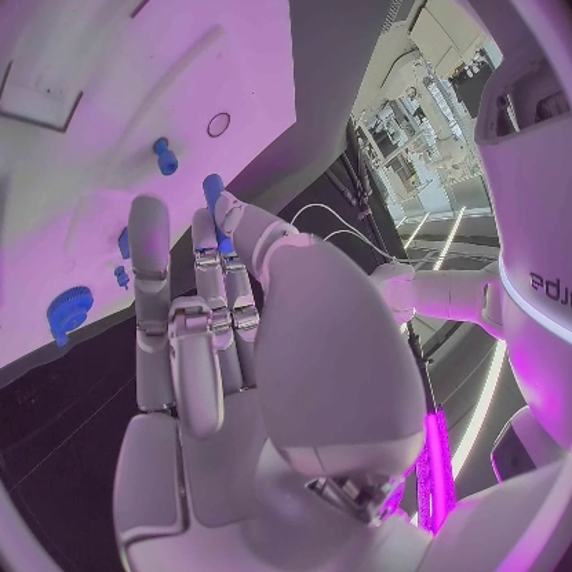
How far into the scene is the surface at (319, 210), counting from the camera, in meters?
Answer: 0.644m
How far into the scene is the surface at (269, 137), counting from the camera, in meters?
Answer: 0.208m
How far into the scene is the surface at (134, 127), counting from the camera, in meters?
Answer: 0.074m
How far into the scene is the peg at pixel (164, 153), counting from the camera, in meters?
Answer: 0.098m
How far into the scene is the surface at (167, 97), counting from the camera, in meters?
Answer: 0.076m
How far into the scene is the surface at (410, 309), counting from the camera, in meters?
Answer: 0.393m
